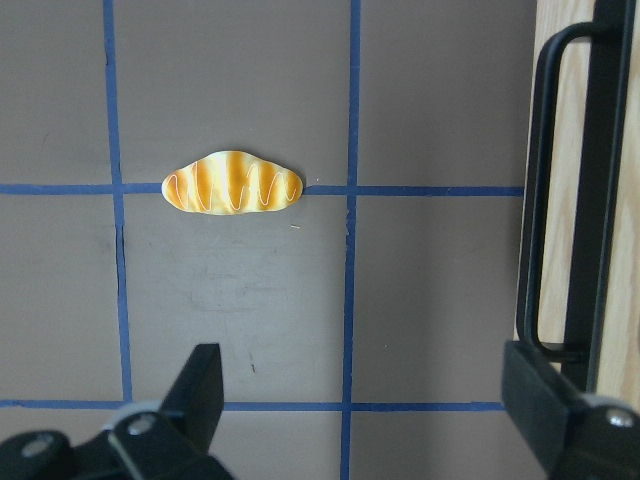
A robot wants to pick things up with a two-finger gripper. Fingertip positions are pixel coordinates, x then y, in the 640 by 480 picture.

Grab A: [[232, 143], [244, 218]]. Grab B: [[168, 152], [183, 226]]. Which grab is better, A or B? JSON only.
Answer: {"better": "A", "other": "off_balance"}

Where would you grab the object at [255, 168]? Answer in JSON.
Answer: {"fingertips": [[229, 139], [238, 222]]}

